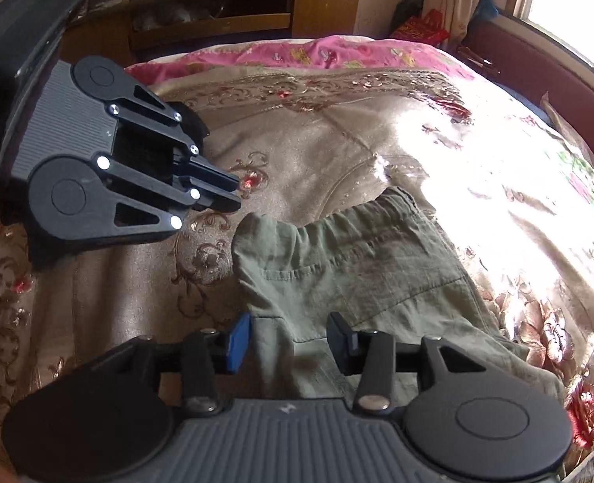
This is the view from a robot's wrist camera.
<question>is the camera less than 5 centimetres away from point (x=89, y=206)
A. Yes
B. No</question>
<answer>B</answer>
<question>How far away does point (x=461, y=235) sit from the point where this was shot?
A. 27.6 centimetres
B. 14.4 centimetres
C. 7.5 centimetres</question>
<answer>A</answer>
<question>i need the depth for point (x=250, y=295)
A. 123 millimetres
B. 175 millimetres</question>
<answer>B</answer>
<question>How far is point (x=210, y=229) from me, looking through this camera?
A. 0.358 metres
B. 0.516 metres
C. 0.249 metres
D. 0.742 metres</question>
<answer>C</answer>
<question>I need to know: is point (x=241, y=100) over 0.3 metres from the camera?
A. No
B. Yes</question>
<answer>B</answer>
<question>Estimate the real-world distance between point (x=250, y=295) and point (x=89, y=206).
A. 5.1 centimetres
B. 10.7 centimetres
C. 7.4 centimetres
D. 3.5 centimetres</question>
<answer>B</answer>
